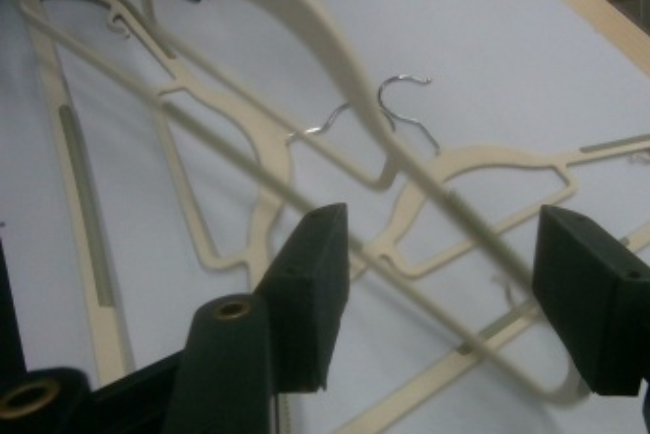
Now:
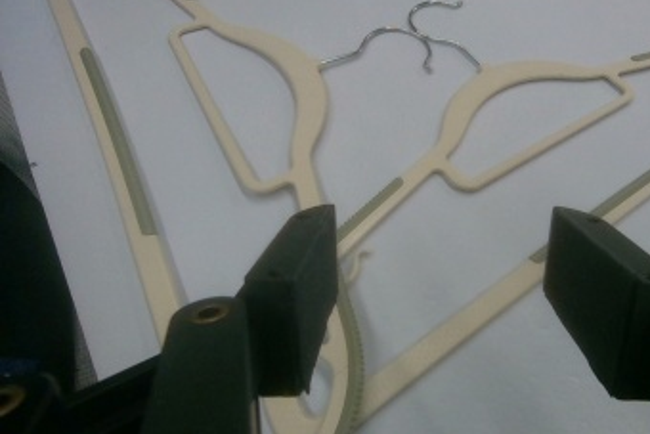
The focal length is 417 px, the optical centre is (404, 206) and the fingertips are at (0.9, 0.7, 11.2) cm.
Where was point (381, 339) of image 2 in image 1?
[311, 423]
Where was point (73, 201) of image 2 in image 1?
[37, 267]
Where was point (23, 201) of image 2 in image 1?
out of view
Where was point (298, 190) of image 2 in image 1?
[251, 270]
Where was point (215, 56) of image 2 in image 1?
[189, 120]
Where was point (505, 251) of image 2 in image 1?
[435, 340]
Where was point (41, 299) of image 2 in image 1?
out of view
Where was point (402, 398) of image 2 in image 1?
out of view
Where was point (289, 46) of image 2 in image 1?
[261, 116]
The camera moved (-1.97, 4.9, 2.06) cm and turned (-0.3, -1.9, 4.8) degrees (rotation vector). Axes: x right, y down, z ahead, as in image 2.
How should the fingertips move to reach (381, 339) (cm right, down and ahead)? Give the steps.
Match in image 1: (311, 423)
Lens distortion: small
With the camera's turn undone = (311, 423) rotated by (0.3, 1.9, -4.8) degrees = (344, 425)
Shift in y = 425 - 339 = 86 px
Pixels from centre = 425 - 206 = 219 px
Depth = (focal length × move down - pixels from centre × move ahead) / shift = (417 × 4.9 - 219 × 2.06) / 86 = (2043.3 - 451.14) / 86 = 1592.16 / 86 = 18.5 cm
Right of the camera = (x - centre x) × depth / focal length = (381 - 404) × 18.5 / 417 = -1.0 cm
Down from the camera = (y - centre y) × depth / focal length = (339 - 206) × 18.5 / 417 = 5.9 cm
Offset = (right, down, depth) - fingertips = (-1.0, 5.9, 18.5) - (0.9, 0.7, 11.2) = (-1.9, 5.2, 7.3) cm
Between the fingers? no
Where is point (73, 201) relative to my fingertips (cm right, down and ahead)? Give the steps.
Match in image 1: (37, 267)
Lens distortion: small
With the camera's turn undone = (37, 267) rotated by (0.3, 1.9, -4.8) degrees = (67, 292)
Shift in y = 292 - 201 = 91 px
Pixels from centre = 292 - 206 = 86 px
Depth = (focal length × move down - pixels from centre × move ahead) / shift = (417 × 4.9 - 86 × 2.06) / 91 = (2043.3 - 177.16) / 91 = 1866.14 / 91 = 20.5 cm
Right of the camera ≈ -16.5 cm
Down from the camera ≈ -0.2 cm
Offset = (right, down, depth) - fingertips = (-16.5, -0.2, 20.5) - (0.9, 0.7, 11.2) = (-17.4, -0.9, 9.3) cm
Between the fingers? no
